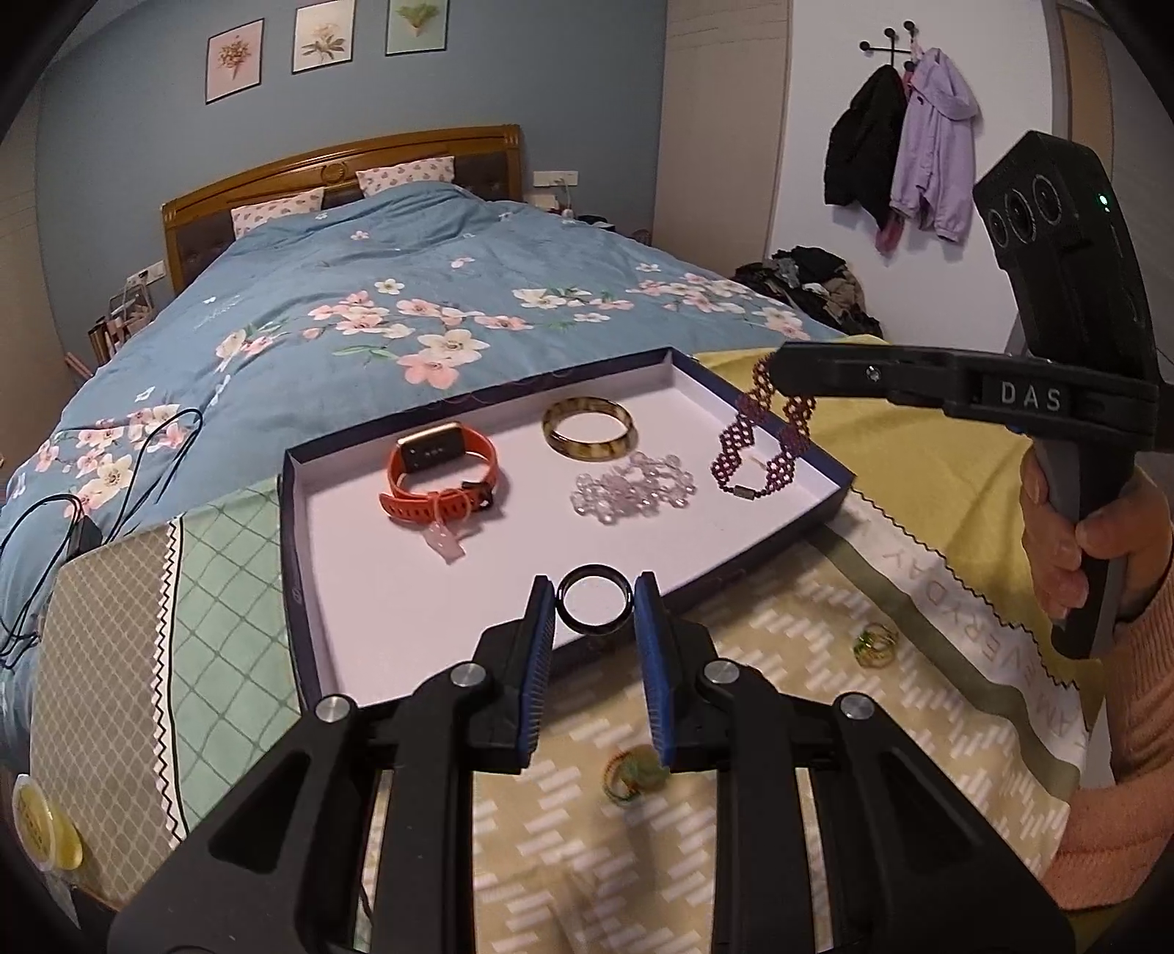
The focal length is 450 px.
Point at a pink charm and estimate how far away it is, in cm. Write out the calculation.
Location: (438, 534)
Edges: (428, 525), (457, 559)
Span in pixels = √((457 − 428)² + (559 − 525)²) = 45 px
Physical span ≈ 2.3 cm
Depth = focal length × physical span ÷ span in pixels = 450 × 2.3 ÷ 45 = 23.0 cm
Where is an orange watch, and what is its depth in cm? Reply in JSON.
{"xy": [438, 445], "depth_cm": 26.4}
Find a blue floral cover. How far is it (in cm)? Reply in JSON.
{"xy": [405, 296], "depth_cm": 74.6}
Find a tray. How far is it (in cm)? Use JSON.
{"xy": [376, 610], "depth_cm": 19.2}
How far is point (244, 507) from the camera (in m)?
0.23
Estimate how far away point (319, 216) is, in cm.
136.6
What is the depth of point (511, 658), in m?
0.09
